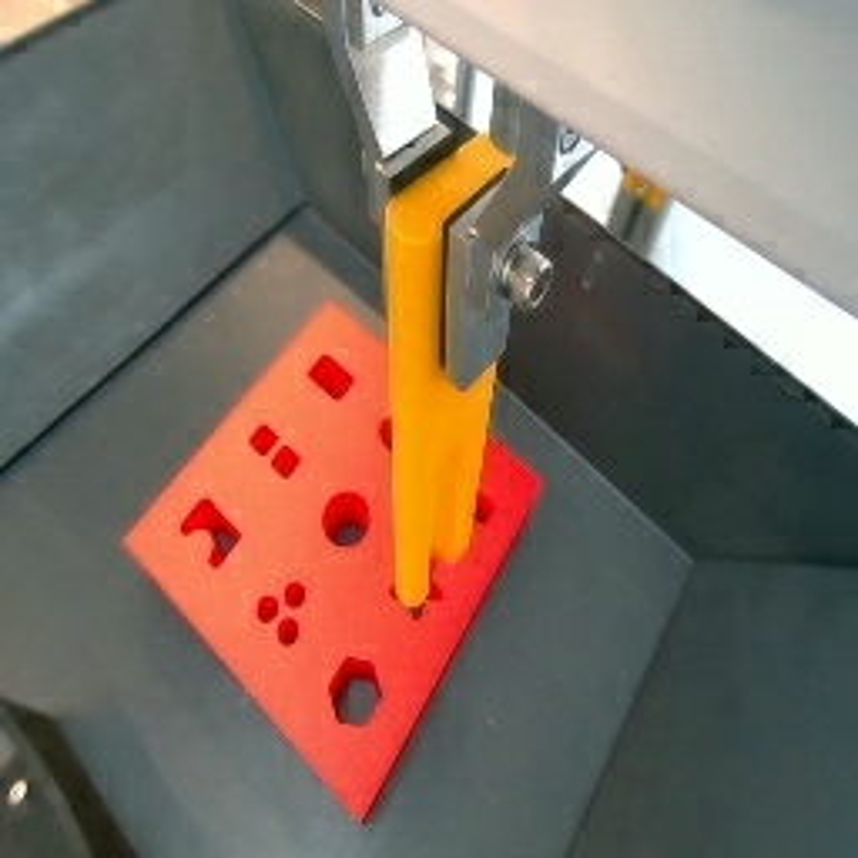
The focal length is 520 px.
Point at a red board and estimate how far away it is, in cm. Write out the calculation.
Pixel: (276, 541)
Opposite edges: (208, 442), (452, 652)
Size in the image = sqrt((452 - 208)^2 + (652 - 442)^2) = 322 px
Real size ≈ 22.7 cm
Depth = focal length * real size / size in the image = 520 * 22.7 / 322 = 36.7 cm
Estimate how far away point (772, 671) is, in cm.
35.9
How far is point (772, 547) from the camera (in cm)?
40.9
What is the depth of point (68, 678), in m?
0.392
